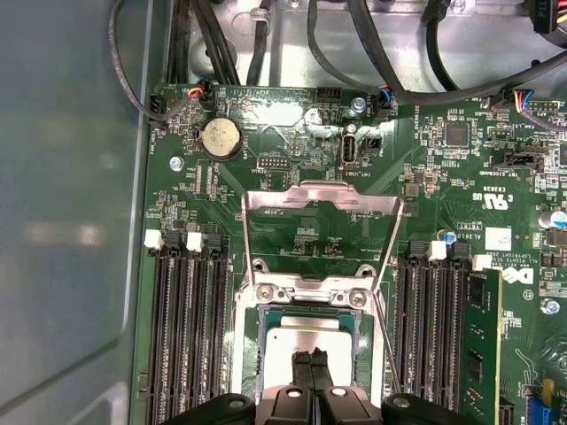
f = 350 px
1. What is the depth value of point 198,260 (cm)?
Point 198,260 sits about 18 cm away.
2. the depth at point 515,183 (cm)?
Its depth is about 18 cm.
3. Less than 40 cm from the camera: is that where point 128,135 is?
yes
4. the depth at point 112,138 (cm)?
Maybe 16 cm.
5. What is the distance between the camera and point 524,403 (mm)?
Roughly 174 mm.
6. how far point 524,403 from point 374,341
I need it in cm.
~8 cm
